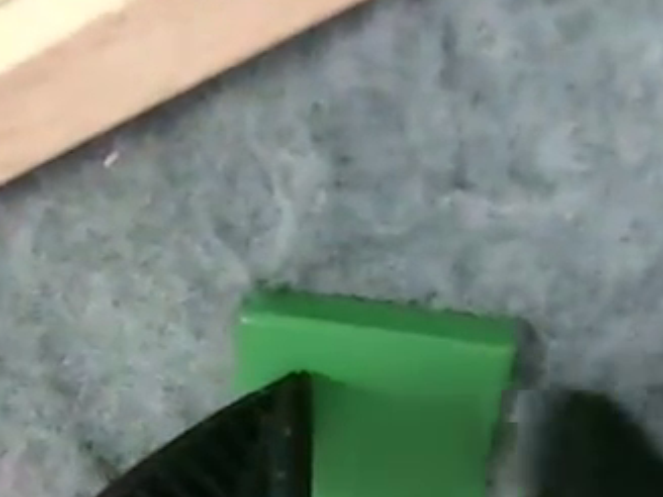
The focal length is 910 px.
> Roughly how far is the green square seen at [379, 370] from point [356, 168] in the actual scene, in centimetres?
2.6 centimetres
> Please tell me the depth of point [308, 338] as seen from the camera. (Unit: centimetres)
11.6 centimetres
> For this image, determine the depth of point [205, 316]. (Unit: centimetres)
12.3 centimetres
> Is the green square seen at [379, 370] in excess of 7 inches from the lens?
no
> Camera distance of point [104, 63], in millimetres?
99 millimetres
